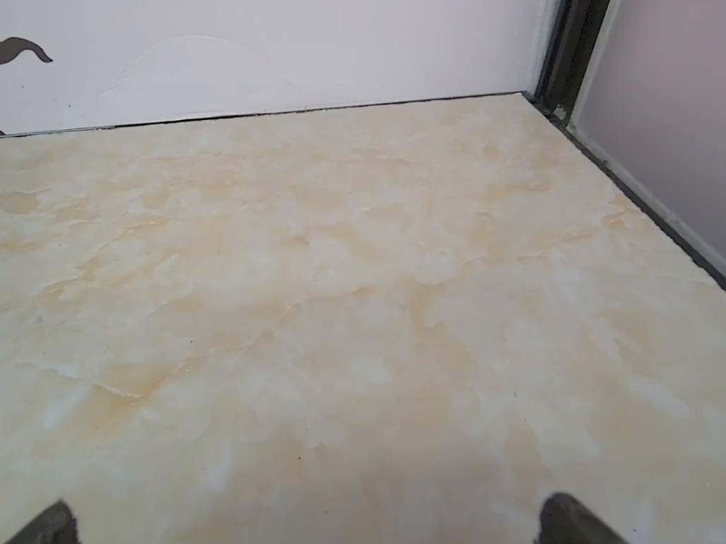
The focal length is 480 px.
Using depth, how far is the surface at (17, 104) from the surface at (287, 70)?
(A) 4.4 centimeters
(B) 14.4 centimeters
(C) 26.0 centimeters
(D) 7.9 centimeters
(C) 26.0 centimeters
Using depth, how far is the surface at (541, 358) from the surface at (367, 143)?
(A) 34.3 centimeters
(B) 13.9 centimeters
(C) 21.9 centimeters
(C) 21.9 centimeters
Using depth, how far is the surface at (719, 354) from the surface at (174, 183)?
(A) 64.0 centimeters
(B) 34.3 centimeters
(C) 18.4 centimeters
(B) 34.3 centimeters
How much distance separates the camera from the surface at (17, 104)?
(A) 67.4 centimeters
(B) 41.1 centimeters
(B) 41.1 centimeters
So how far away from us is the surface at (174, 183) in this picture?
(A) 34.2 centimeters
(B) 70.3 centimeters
(A) 34.2 centimeters
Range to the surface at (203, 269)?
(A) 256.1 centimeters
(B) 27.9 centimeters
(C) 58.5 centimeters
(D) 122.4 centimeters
(B) 27.9 centimeters
